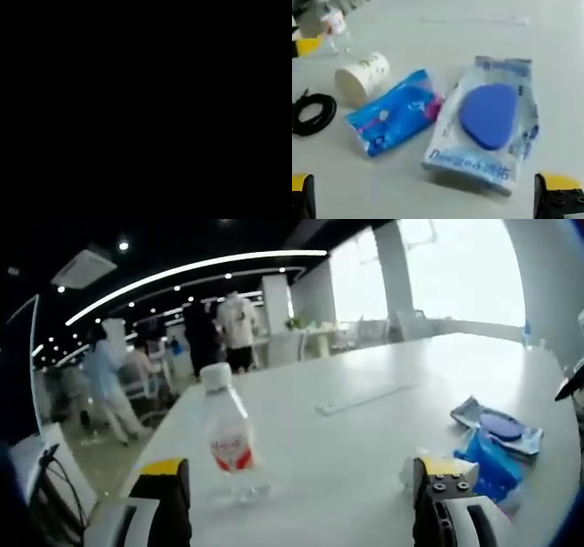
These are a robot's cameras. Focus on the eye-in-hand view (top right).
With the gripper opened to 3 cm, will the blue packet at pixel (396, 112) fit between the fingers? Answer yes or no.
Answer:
No.
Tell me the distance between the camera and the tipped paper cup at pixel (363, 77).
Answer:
28.4 cm.
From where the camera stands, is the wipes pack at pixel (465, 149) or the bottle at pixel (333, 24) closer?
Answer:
The wipes pack.
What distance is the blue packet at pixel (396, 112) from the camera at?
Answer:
25.4 cm.
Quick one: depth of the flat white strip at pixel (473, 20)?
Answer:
47.6 cm.
